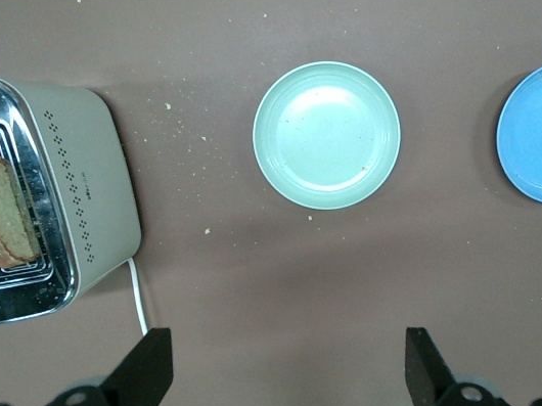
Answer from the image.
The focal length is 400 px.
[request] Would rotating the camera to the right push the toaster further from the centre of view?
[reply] Yes.
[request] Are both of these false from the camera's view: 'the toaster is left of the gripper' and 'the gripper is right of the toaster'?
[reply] No.
